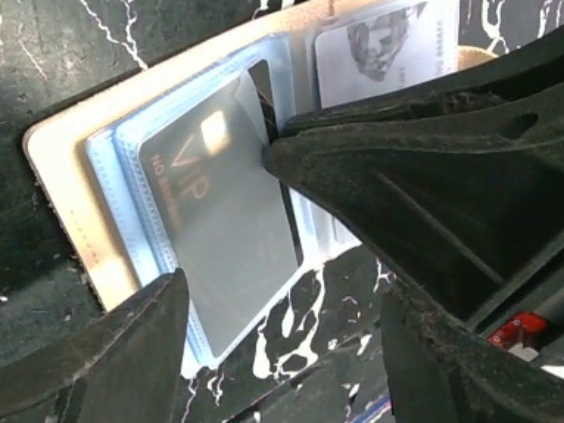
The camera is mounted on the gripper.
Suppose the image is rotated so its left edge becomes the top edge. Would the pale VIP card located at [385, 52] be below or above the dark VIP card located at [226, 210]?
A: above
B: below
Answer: B
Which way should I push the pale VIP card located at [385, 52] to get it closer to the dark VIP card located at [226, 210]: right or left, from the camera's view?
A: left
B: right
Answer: A
